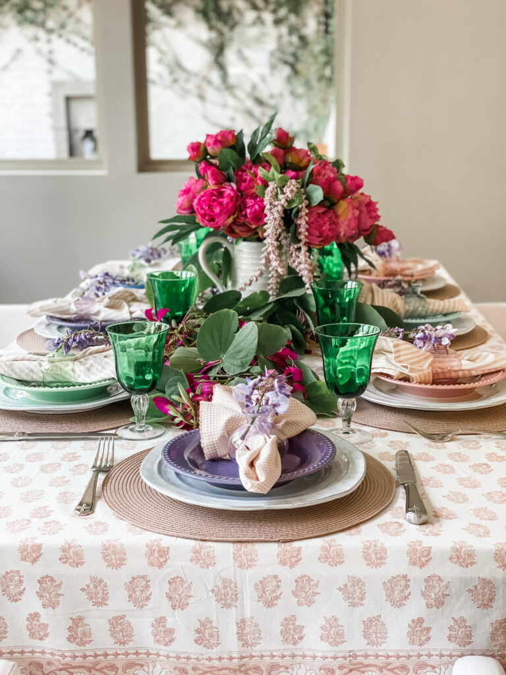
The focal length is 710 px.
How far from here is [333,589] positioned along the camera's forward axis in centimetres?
70

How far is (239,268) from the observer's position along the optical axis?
1503mm

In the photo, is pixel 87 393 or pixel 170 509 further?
pixel 87 393

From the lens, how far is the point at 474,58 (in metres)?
3.46

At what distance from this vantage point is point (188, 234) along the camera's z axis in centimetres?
158

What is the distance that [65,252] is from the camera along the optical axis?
3.78 metres

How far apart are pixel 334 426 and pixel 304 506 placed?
30 cm

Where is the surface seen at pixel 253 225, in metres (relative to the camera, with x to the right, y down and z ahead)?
(0.00, -0.22, 1.38)

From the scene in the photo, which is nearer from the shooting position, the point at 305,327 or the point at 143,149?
the point at 305,327

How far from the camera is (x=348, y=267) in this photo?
163 cm

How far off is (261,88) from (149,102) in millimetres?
612

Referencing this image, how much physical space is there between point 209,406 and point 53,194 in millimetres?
3131

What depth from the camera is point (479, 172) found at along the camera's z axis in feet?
11.8

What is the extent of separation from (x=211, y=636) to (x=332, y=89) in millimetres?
3549

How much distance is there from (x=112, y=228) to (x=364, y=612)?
326 centimetres

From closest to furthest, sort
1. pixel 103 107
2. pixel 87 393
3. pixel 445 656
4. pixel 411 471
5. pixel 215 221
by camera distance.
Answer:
1. pixel 445 656
2. pixel 411 471
3. pixel 87 393
4. pixel 215 221
5. pixel 103 107

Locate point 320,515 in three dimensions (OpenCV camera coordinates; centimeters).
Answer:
(7, 19, 77)

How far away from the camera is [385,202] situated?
3629 mm

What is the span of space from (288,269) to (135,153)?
7.64ft

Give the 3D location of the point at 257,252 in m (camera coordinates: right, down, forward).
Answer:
(0.01, -0.18, 1.46)

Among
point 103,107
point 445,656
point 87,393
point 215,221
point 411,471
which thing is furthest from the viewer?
point 103,107

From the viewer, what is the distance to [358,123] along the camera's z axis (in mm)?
3531
